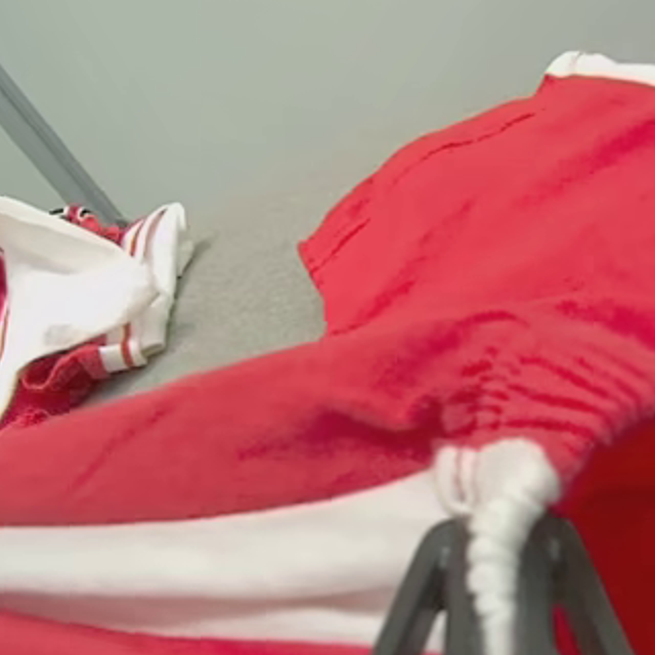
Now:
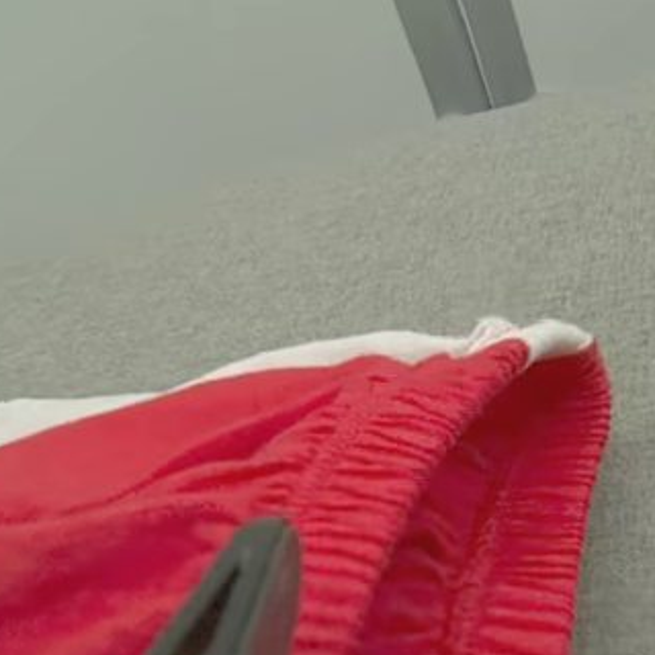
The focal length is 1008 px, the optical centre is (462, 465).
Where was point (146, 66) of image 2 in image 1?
out of view
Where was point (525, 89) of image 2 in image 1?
out of view
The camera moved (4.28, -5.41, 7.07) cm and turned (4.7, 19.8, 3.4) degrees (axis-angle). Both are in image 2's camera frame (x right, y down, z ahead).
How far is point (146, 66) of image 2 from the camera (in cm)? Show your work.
Match in image 1: out of view, so can't triangulate
Estimated depth ≈ 68.8 cm
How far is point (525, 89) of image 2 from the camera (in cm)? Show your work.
Match in image 1: out of view, so can't triangulate
Estimated depth ≈ 65.4 cm
